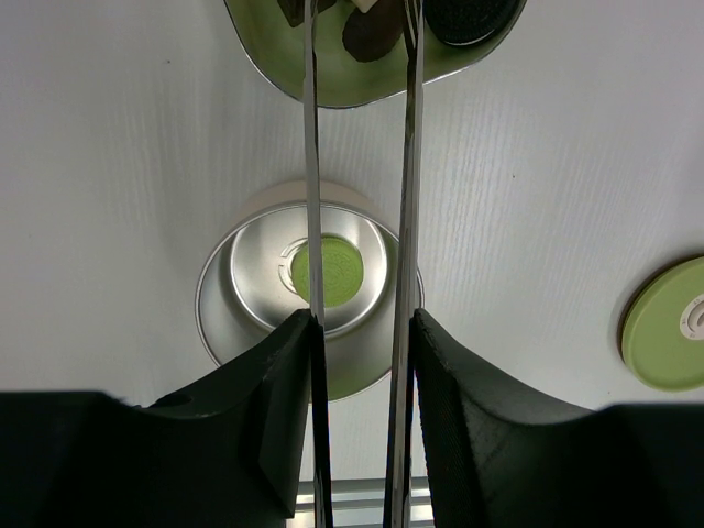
Does the TCP fall short of the green disc at pixel <663, 329> after 40 millimeters along its heading? Return JSON.
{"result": true}

How much lateral travel brings the tool tip in line with the pale green rounded-square dish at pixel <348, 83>? Use millimetres. Return JSON. Count right as positive.
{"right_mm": -7}

What's the z-distance of the pale green rounded-square dish from the camera? Use millimetres. Return JSON.
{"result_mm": 226}

